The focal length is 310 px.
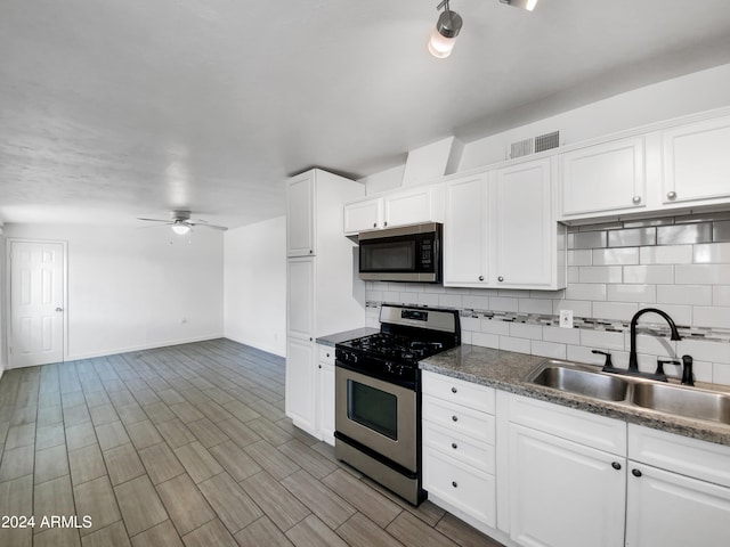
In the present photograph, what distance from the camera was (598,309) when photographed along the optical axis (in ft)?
6.30

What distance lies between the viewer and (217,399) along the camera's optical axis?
3795 millimetres

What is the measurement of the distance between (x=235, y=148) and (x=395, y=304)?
1.93 meters

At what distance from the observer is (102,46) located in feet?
4.44

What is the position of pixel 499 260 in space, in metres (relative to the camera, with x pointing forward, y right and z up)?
(2.03, 0.89, 0.09)

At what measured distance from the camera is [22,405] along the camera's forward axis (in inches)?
144

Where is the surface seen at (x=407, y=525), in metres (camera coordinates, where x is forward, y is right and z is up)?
(1.87, 0.26, -1.55)

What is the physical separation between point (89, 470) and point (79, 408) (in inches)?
63.0

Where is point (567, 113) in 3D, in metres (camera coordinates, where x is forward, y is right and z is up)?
(2.02, 1.34, 1.06)

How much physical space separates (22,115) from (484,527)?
3.76 metres

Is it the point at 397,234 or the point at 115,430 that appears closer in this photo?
the point at 397,234

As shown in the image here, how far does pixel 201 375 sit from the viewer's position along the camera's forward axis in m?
4.66

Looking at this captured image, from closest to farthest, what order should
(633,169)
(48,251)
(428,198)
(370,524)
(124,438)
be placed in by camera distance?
(633,169) < (370,524) < (428,198) < (124,438) < (48,251)

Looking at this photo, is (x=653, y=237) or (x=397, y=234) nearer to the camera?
(x=653, y=237)

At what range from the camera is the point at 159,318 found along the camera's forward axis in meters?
6.38

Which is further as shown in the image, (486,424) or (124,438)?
(124,438)

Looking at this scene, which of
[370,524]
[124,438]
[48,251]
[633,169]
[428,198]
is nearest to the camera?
[633,169]

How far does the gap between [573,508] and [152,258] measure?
7383 millimetres

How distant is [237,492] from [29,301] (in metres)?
5.83

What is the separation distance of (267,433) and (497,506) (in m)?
2.13

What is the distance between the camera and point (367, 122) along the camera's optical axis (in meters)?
2.13

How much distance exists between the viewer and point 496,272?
2.04 meters

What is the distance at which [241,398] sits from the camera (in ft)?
12.5
